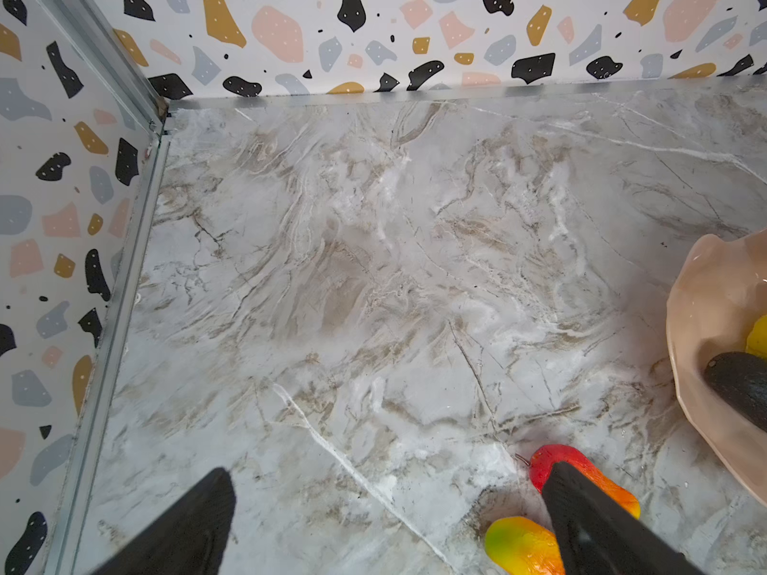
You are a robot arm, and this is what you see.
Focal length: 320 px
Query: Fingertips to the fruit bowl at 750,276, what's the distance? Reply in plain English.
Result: The gap from the gripper tips to the fruit bowl at 750,276 is around 40.8 cm.
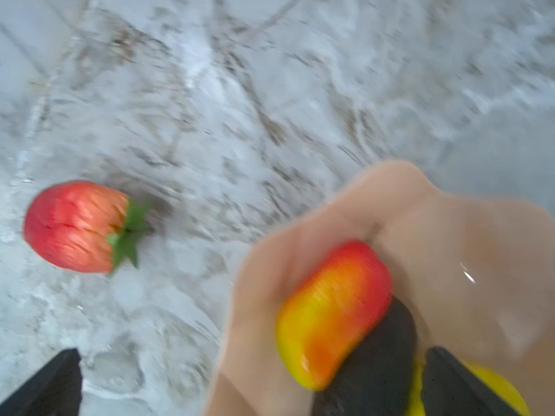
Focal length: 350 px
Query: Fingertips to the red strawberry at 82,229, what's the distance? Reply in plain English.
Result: The gap from the gripper tips to the red strawberry at 82,229 is around 13.6 cm.
